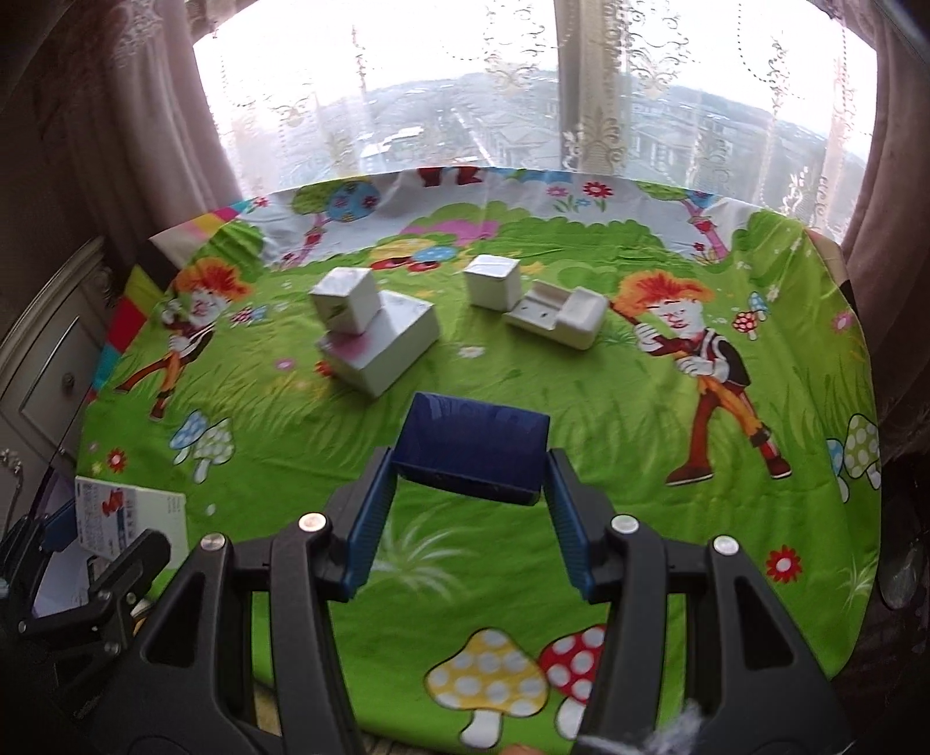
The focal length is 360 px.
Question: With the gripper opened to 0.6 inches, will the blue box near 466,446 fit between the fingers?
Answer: No

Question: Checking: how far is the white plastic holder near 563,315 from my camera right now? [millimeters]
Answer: 291 millimeters

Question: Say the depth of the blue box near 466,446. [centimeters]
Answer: 11.0 centimeters

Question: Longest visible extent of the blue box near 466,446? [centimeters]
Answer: 4.7 centimeters

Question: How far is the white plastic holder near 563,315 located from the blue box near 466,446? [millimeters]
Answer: 208 millimeters

